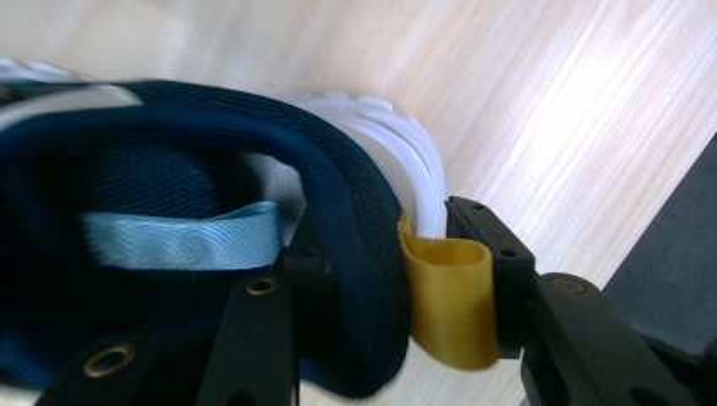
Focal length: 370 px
the surface at (492, 200) range from camera - 171 mm
closer to camera (the surface at (685, 75) vs the surface at (416, 285)) - The surface at (416, 285)
closer to viewer the surface at (601, 82) vs the surface at (32, 71) - The surface at (32, 71)
the surface at (450, 181) range from camera - 167 mm
the surface at (306, 325) z distance from camera - 78 mm
